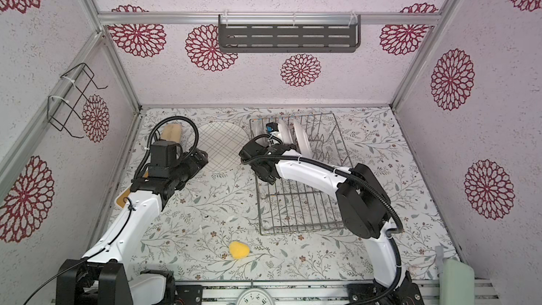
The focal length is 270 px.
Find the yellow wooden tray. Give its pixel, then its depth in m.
(120, 200), 0.892 m
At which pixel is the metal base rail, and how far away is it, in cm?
(300, 304), 75.7 cm
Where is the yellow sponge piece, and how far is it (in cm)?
(238, 250), 82.9 cm
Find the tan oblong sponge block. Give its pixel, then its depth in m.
(171, 132), 1.089 m
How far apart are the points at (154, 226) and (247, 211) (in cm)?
30.9
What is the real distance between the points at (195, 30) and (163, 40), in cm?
13.2
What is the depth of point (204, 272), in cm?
80.7
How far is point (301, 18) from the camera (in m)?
0.938
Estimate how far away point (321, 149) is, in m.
1.065
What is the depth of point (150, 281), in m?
0.595
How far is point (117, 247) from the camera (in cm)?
44.9
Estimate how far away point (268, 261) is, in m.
0.827
